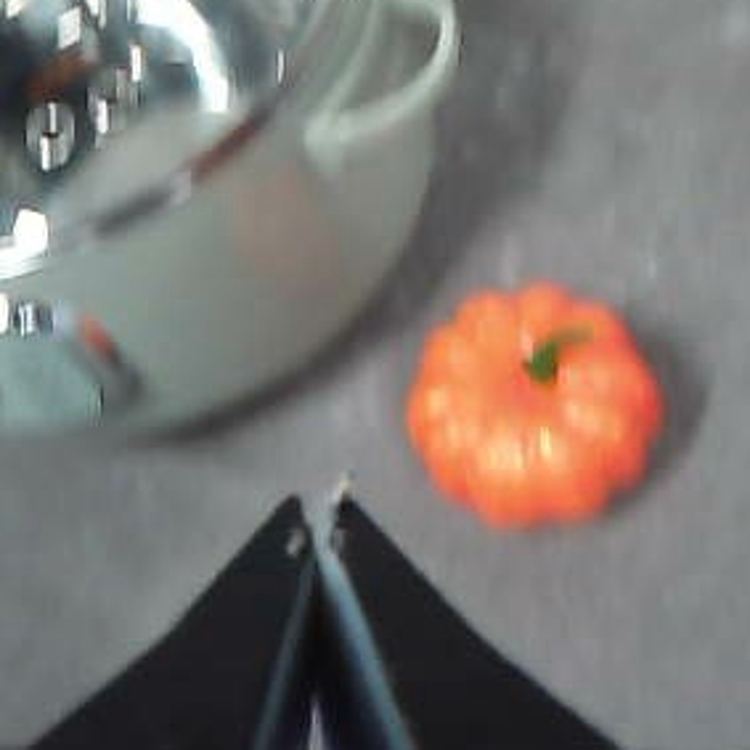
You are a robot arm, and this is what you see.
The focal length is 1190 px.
Does a 1 inch opening suffice to grasp the orange pumpkin across its width? Write 1 for yes and 0 for no.
Answer:
0
How far does the camera sit from the orange pumpkin in inches? Round it.
Answer:
15
What's the depth of the lid in this frame in inches? Round it.
Answer:
21
